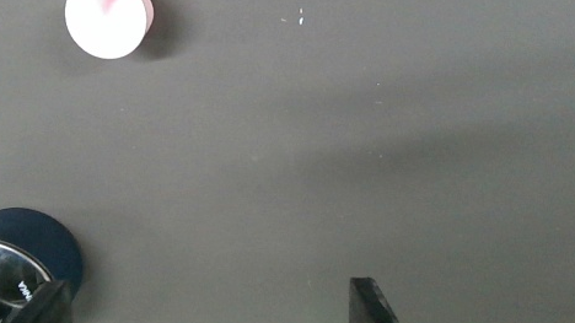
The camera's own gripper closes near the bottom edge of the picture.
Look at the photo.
Operator: What distance along the pointing axis separates the jaws from the cup at pixel (108, 14)?
Robot: roughly 35.9 centimetres
Operator: Does pointing the jaws straight at the cup at pixel (108, 14) require an upward or a downward shift in the gripper camera image?
Robot: up
Operator: is the cup at pixel (108, 14) on the gripper's right side
Write 1 for yes and 0 for no.
Robot: 0
